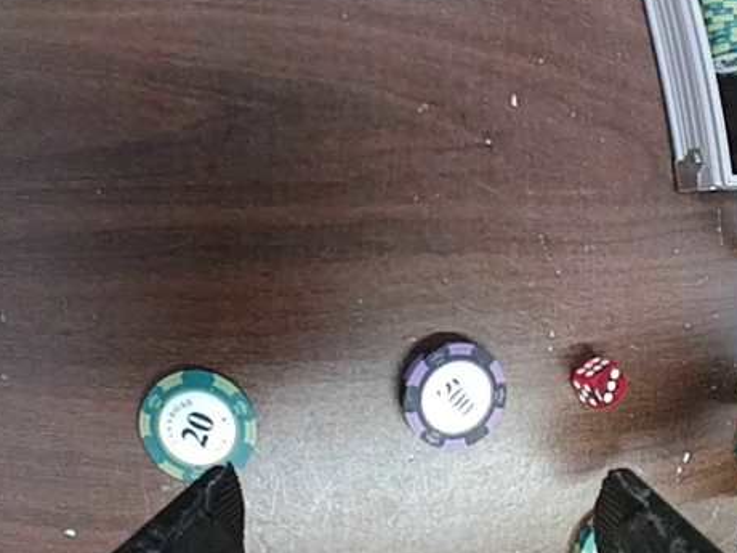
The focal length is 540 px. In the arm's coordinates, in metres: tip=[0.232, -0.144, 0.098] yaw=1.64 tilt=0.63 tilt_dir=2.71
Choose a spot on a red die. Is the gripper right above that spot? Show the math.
Red die: at (598, 382)
Where the gripper would land: (333, 403)
Gap right in the picture ≈ 0.100 m
Gap up in the picture ≈ 0.003 m
Picture right, in the arm's axes = (cos(yaw), sin(yaw)) = (cos(1.64), sin(1.64)) = (-0.069, 0.998)
Picture up, in the arm's axes = (-sin(yaw), cos(yaw)) = (-0.998, -0.069)
Move = gap right * picture right + gap up * picture up = 0.100 * (-0.069, 0.998) + 0.003 * (-0.998, -0.069) = (-0.010, 0.100) m
New position = tip + move = (0.232, -0.144) + (-0.010, 0.100) = (0.222, -0.044) m
Length of the move = sqrt((-0.010)^2 + 0.100^2) = 0.100 m
Lined up (within 0.02 m)? 0.100 >= 0.02, so no
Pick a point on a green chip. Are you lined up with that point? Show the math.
Green chip: at (196, 423)
Where the gripper would land: (333, 403)
Gap right in the picture ≈ -0.048 m
Gap up in the picture ≈ -0.006 m
Picture right, in the arm's axes = (cos(yaw), sin(yaw)) = (cos(1.64), sin(1.64)) = (-0.069, 0.998)
Picture up, in the arm's axes = (-sin(yaw), cos(yaw)) = (-0.998, -0.069)
Move = gap right * picture right + gap up * picture up = -0.048 * (-0.069, 0.998) + (-0.006) * (-0.998, -0.069) = (0.009, -0.047) m
New position = tip + move = (0.232, -0.144) + (0.009, -0.047) = (0.241, -0.191) m
Length of the move = sqrt(0.009^2 + (-0.047)^2) = 0.048 m
Lined up (within 0.02 m)? 0.048 >= 0.02, so no
